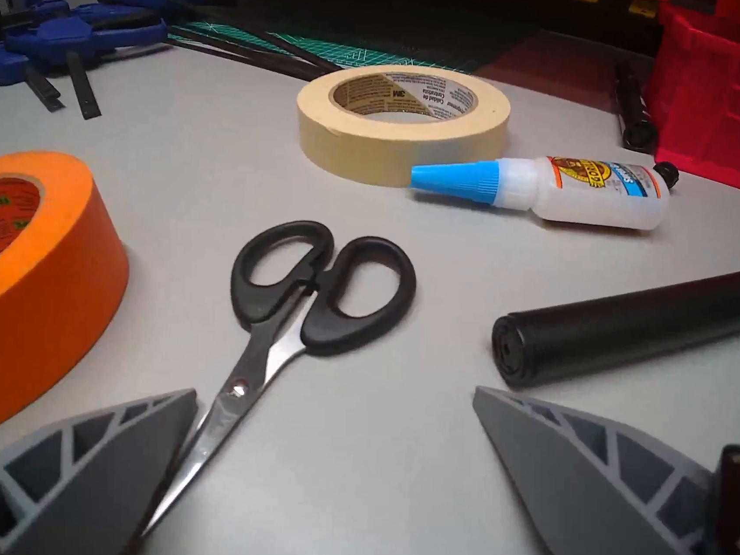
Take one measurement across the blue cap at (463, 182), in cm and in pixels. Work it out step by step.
Actual span: about 3.7 cm
Endpoints: (410, 182), (498, 182)
Apparent span = 498 - 410 = 88 px
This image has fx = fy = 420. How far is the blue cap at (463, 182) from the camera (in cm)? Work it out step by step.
Distance = focal length * actual span / apparent span = 420 * 3.7 / 88 = 17.7 cm
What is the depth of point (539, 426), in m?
0.085
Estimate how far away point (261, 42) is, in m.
0.413
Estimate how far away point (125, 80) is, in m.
0.347
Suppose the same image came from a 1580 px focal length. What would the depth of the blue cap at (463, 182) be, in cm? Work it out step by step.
Distance = focal length * actual span / apparent span = 1580 * 3.7 / 88 = 66.4 cm
